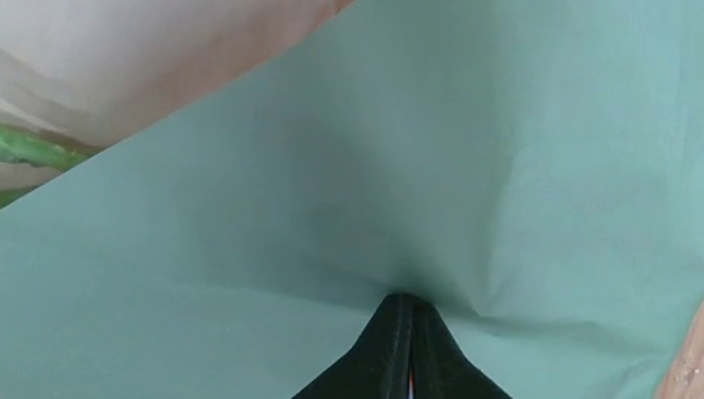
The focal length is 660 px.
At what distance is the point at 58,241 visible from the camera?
0.150 meters

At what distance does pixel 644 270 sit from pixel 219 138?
9.8cm

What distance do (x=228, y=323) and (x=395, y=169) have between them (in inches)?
2.12

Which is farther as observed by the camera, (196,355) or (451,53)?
(196,355)

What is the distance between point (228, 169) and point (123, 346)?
52 millimetres

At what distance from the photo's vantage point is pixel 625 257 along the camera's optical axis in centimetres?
14.1

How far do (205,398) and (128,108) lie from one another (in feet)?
0.233

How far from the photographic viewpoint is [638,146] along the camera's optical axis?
0.133 meters

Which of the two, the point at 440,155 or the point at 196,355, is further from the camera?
the point at 196,355

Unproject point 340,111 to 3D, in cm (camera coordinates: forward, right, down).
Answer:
(13.5, -0.2, -1.8)

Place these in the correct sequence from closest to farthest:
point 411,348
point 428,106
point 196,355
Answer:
point 411,348 < point 428,106 < point 196,355

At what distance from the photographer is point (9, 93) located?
0.479ft

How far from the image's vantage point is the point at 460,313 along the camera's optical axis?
0.146 m

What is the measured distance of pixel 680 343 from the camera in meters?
0.153

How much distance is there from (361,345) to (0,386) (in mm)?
106

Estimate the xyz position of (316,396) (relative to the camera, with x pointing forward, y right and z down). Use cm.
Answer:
(8.9, -0.5, 2.7)

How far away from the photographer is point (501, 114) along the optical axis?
0.133 metres

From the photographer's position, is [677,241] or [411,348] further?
[677,241]

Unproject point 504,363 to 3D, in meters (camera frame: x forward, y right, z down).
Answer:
(0.151, 0.036, 0.039)

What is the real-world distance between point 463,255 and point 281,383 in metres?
0.054

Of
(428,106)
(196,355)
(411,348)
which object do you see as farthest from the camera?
(196,355)

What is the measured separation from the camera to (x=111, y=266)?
15.1 cm

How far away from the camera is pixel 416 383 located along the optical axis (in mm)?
97
